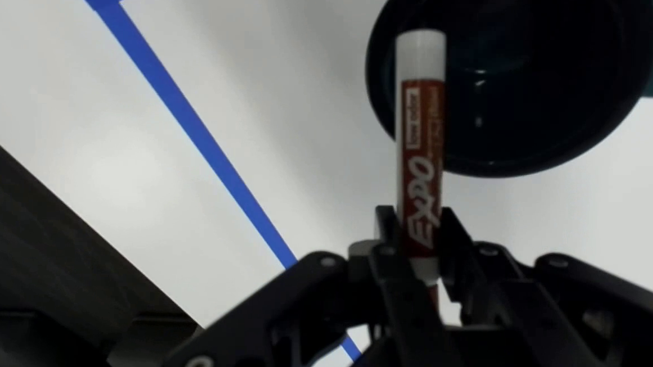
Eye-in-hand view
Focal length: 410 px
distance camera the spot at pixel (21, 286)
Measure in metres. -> 2.881 m
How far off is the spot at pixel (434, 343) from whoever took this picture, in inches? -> 3.2 in
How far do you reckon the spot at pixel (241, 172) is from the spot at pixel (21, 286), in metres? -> 3.302 m
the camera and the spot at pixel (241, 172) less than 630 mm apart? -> yes
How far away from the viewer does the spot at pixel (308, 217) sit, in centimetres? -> 39.0 cm
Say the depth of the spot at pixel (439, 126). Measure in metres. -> 0.149 m
